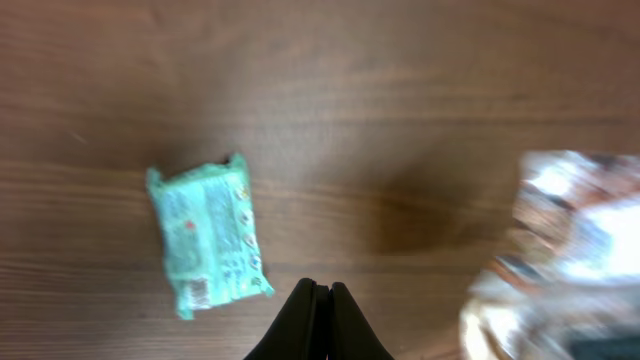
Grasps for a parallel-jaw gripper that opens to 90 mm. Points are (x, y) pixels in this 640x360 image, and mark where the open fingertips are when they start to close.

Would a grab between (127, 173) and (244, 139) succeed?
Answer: No

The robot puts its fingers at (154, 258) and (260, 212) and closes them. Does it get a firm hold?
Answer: Yes

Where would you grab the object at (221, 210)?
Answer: [[151, 254], [264, 223]]

